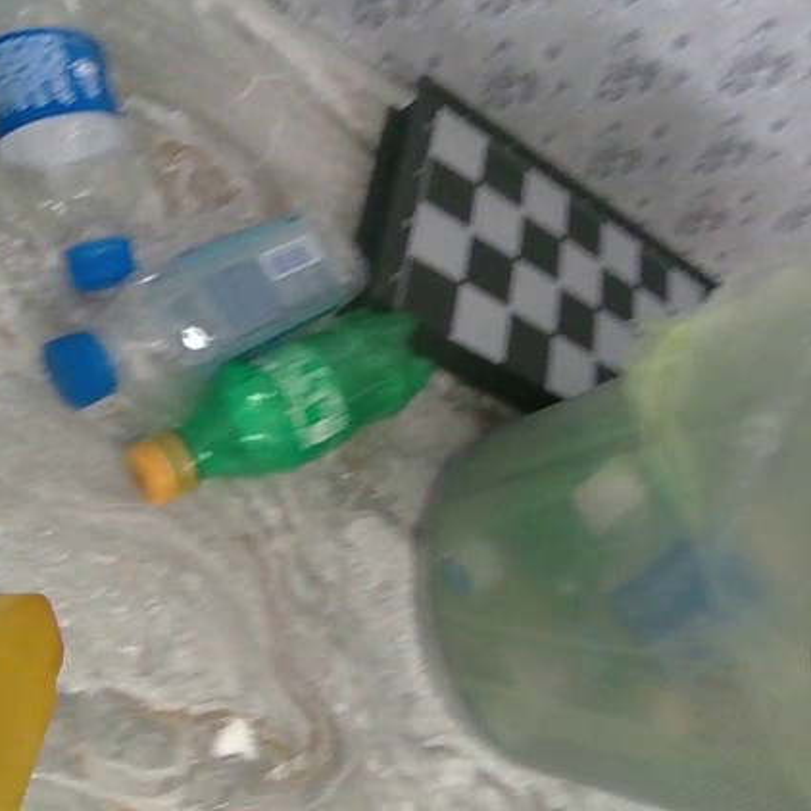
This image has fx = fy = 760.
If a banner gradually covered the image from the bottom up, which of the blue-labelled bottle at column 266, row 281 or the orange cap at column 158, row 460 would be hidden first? The orange cap
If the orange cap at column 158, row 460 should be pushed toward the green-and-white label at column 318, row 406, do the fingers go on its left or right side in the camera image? Left
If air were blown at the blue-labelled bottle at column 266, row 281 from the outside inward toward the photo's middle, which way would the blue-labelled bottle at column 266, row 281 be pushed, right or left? Right
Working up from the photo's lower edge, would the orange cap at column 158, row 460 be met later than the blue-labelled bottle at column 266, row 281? No
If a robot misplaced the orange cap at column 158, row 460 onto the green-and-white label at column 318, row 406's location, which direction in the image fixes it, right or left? Left
